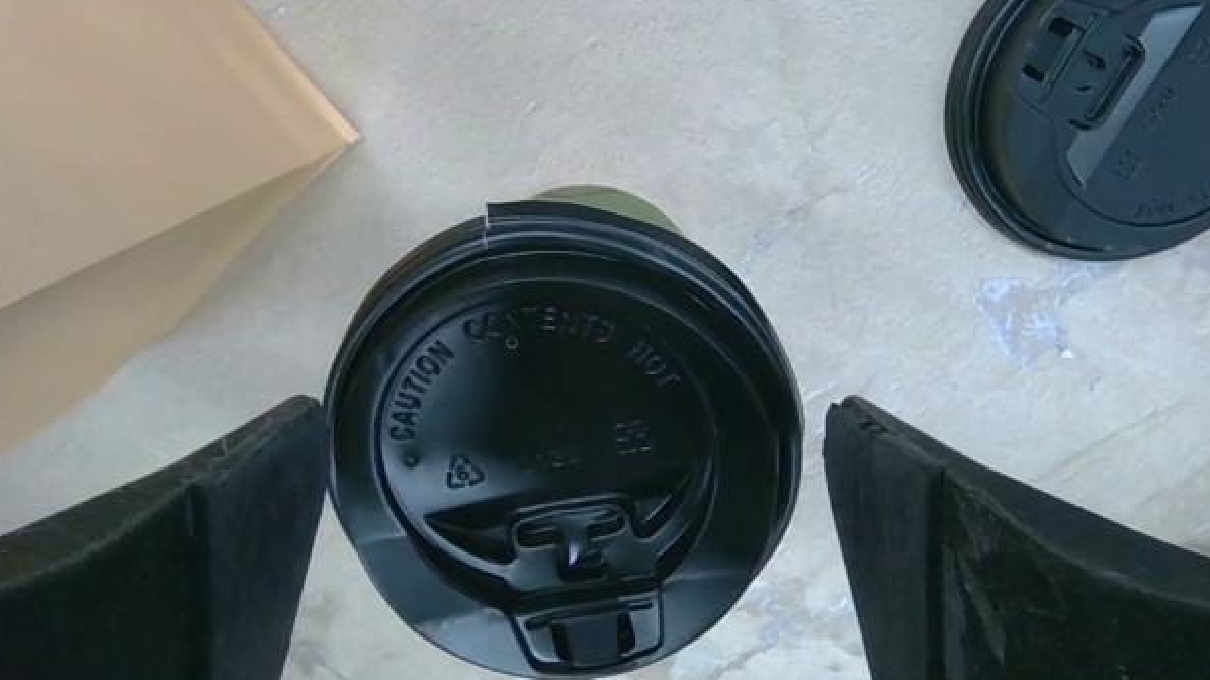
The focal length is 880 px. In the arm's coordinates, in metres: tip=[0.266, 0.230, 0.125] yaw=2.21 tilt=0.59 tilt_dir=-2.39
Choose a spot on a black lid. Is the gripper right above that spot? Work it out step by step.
Black lid: pixel (1132, 77)
Going straight down, the gripper lands at: (575, 413)
Gap right in the image ≈ 0.134 m
Gap up in the image ≈ 0.051 m
Image right, in the arm's axes = (cos(yaw), sin(yaw)) = (cos(2.21), sin(2.21)) = (-0.597, 0.803)
Image up, in the arm's axes = (-sin(yaw), cos(yaw)) = (-0.803, -0.597)
Move = gap right · image right + gap up · image up = 0.134 · (-0.597, 0.803) + 0.051 · (-0.803, -0.597) = (-0.121, 0.077) m
New position = tip + move = (0.266, 0.230) + (-0.121, 0.077) = (0.145, 0.307) m
Distance to move = √((-0.121)² + 0.077²) = 0.143 m
Lined up (within 0.02 m)? 0.143 ≥ 0.02, so no
